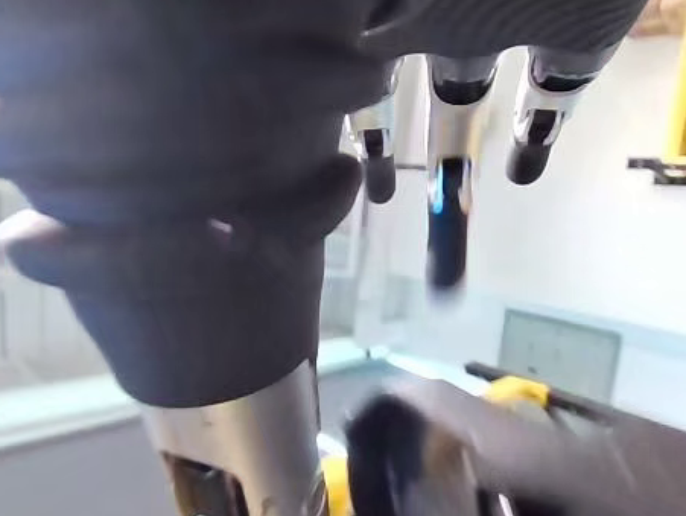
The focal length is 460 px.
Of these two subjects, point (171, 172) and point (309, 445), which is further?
point (309, 445)

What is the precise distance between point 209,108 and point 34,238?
0.03 metres

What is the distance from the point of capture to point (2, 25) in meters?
0.04

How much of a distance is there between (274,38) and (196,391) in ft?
0.17

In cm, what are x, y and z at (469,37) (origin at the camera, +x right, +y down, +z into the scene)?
(1.7, -2.9, 6.2)

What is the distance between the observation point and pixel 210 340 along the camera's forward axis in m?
0.07

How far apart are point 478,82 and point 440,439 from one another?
8.6 centimetres

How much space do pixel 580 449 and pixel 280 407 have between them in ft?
0.34

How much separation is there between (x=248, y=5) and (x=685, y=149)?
5.174ft

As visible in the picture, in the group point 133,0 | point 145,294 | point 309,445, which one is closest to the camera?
point 133,0

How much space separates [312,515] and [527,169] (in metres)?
0.15

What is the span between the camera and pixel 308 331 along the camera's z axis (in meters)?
0.08

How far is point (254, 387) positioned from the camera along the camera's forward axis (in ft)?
0.26

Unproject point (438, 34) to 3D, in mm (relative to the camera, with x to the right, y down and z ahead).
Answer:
(12, -28, 60)

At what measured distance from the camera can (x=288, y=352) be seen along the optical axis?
0.08 m

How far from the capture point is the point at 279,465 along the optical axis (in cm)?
8.3

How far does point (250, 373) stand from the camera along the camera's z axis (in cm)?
7.6

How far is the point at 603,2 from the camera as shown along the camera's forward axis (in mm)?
62

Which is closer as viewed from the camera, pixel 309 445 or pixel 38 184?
pixel 38 184

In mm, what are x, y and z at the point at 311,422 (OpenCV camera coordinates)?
(-6, 32, 88)

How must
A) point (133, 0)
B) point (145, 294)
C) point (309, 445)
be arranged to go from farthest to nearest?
point (309, 445) > point (145, 294) > point (133, 0)

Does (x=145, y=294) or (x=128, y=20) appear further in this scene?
(x=145, y=294)

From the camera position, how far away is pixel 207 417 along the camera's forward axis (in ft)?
0.26
